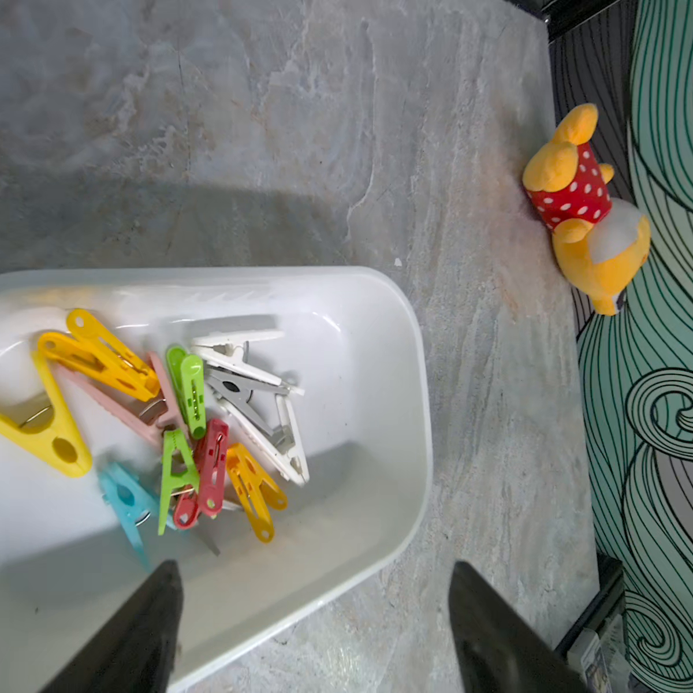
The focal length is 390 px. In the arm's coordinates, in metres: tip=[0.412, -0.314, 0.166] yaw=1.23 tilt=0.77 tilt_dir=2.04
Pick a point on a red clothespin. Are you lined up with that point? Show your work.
Red clothespin: at (206, 501)
Spot straight below the gripper: (177, 470)
Offset right in the picture: about 0.014 m
Offset up in the picture: about -0.016 m
Picture right, in the arm's axes = (cos(yaw), sin(yaw)) = (cos(1.23), sin(1.23)) = (0.334, 0.942)
Picture up, in the arm's axes = (-sin(yaw), cos(yaw)) = (-0.942, 0.334)
Move = offset right * picture right + offset up * picture up = 0.014 * (0.334, 0.942) + (-0.016) * (-0.942, 0.334) = (0.020, 0.008) m
Target = tip + move = (0.412, -0.314) + (0.020, 0.008) = (0.432, -0.306) m
Distance to move = sqrt(0.020^2 + 0.008^2) = 0.022 m
Lined up (within 0.02 m)? 0.022 >= 0.02, so no
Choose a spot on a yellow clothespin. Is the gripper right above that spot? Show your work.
Yellow clothespin: at (48, 439)
Spot straight below the gripper: (177, 470)
Offset right in the picture: about -0.057 m
Offset up in the picture: about 0.019 m
Picture right, in the arm's axes = (cos(yaw), sin(yaw)) = (cos(1.23), sin(1.23)) = (0.334, 0.942)
Picture up, in the arm's axes = (-sin(yaw), cos(yaw)) = (-0.942, 0.334)
Move = offset right * picture right + offset up * picture up = -0.057 * (0.334, 0.942) + 0.019 * (-0.942, 0.334) = (-0.037, -0.047) m
Target = tip + move = (0.412, -0.314) + (-0.037, -0.047) = (0.375, -0.361) m
Distance to move = sqrt((-0.037)^2 + (-0.047)^2) = 0.060 m
Lined up (within 0.02 m)? 0.060 >= 0.02, so no
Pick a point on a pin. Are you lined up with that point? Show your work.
Pin: at (260, 494)
Spot straight below the gripper: (177, 470)
Offset right in the picture: about 0.055 m
Offset up in the picture: about -0.023 m
Picture right, in the arm's axes = (cos(yaw), sin(yaw)) = (cos(1.23), sin(1.23)) = (0.334, 0.942)
Picture up, in the arm's axes = (-sin(yaw), cos(yaw)) = (-0.942, 0.334)
Move = offset right * picture right + offset up * picture up = 0.055 * (0.334, 0.942) + (-0.023) * (-0.942, 0.334) = (0.040, 0.044) m
Target = tip + move = (0.412, -0.314) + (0.040, 0.044) = (0.452, -0.270) m
Distance to move = sqrt(0.040^2 + 0.044^2) = 0.059 m
Lined up (within 0.02 m)? 0.059 >= 0.02, so no
